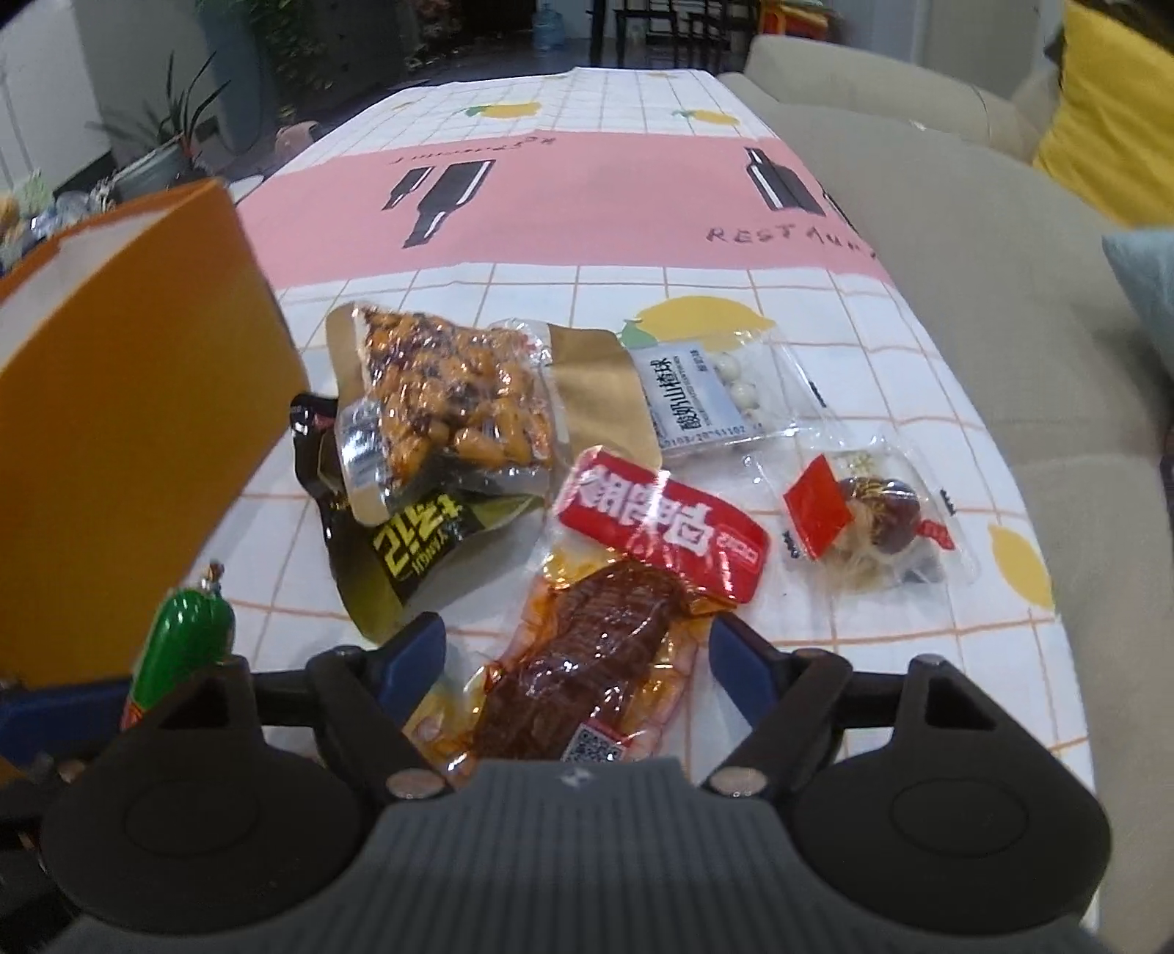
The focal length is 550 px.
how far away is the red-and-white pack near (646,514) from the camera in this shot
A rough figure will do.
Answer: Roughly 16 centimetres.
